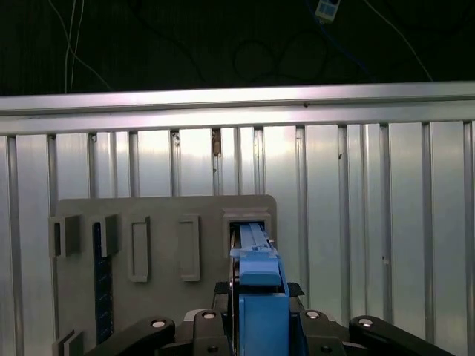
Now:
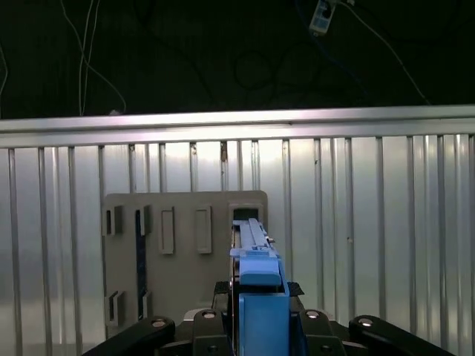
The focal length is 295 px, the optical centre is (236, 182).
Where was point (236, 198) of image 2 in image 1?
[233, 206]
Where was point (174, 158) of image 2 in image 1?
[150, 152]
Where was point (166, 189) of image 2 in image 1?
[139, 193]
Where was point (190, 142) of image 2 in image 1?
[171, 129]
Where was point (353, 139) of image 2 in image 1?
[391, 125]
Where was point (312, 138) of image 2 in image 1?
[335, 124]
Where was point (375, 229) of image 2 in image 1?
[420, 246]
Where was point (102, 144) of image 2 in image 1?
[53, 133]
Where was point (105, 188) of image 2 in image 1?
[57, 194]
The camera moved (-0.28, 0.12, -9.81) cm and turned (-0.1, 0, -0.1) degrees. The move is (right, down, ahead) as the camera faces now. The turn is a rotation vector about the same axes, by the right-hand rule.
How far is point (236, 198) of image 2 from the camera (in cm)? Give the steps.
Same point in image 1: (233, 206)
Lens distortion: small
Corrected for the turn = (233, 206) rotated by (0.1, 0, 0.1) degrees = (233, 205)
Shift in y = 205 - 198 = 7 px, too small to triangulate
Depth: about 37.0 cm
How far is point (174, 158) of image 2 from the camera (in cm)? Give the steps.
Same point in image 1: (150, 152)
Lens distortion: small
Corrected for the turn = (150, 152) rotated by (0.1, 0, 0.1) degrees = (150, 151)
Shift in x = 150 - 174 = -24 px
Pixels from centre = 150 - 236 = -86 px
Depth = (focal length * move right - pixels from centre * move ahead) / shift = (295 * (-0.28) - (-86) * (-9.81)) / (-24) = (-82.6 - 843.66) / (-24) = -926.26 / (-24) = 38.6 cm
